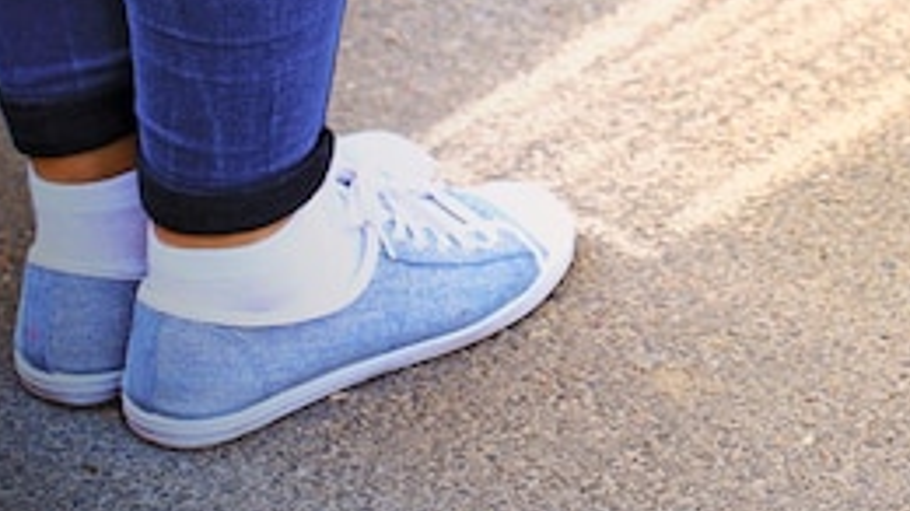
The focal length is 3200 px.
### The white sock at (267, 271) to the sneaker at (383, 327), how far, in meters? Answer in JSON.
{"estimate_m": 0.08}

### camera to the sneaker at (383, 327) distance pls
[meters] Answer in JSON.
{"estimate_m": 1.60}

### At what distance from the camera does the black cuff of jeans at (239, 201) appear, in meters? Answer in JSON.
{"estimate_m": 1.51}

### How far back from the lens is the white sock at (267, 271), in meters? Answer in JSON.
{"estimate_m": 1.55}

### please estimate depth for the spot at pixel (698, 278)
[meters] Answer in JSON.
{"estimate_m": 1.69}

